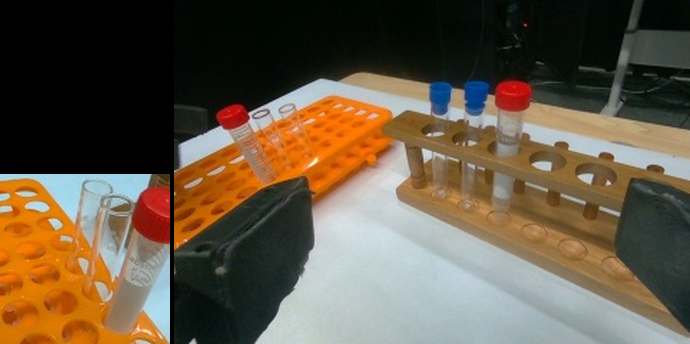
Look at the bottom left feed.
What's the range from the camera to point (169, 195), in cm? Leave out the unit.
11.3

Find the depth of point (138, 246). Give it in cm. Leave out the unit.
11.6

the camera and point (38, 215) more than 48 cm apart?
no

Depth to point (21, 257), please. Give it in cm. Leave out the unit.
18.6

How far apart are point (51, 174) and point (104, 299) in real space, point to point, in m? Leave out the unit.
0.245

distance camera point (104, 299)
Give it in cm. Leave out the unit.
16.7

